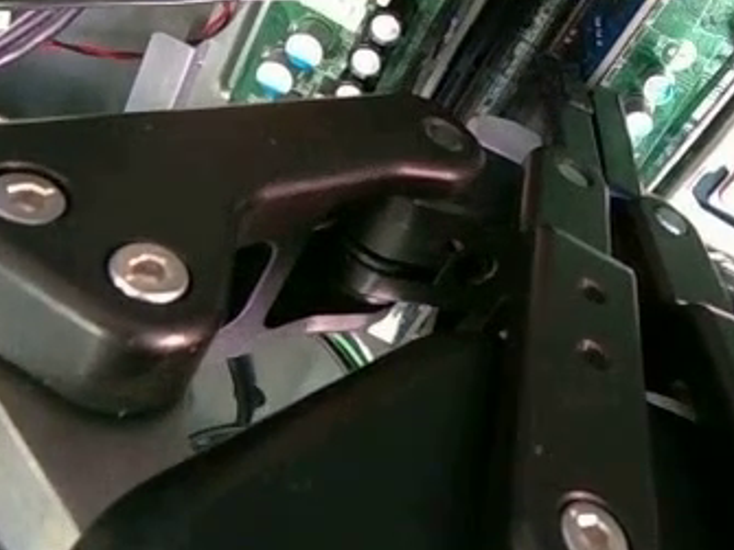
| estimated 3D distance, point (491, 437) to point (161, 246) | 3.4cm. |
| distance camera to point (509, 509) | 6.7cm. |
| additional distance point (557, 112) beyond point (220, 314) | 6.6cm. |
